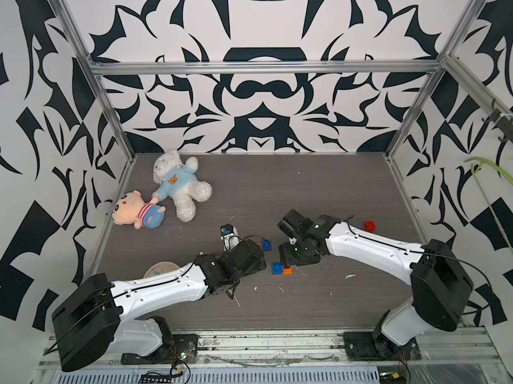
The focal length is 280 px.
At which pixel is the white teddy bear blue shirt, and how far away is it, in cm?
(184, 188), 101.6 cm
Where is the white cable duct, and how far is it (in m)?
(283, 378), 0.715 m
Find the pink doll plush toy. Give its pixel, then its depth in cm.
(151, 215), 93.8 cm
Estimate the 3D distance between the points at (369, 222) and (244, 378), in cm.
63.4
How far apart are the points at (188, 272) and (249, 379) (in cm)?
39.3
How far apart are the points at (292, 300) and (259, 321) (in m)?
0.12
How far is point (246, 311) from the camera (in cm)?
81.8
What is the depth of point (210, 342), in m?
0.77
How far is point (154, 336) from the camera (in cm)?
61.1
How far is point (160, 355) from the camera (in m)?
0.65
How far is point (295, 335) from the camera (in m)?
0.78
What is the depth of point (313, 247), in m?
0.62
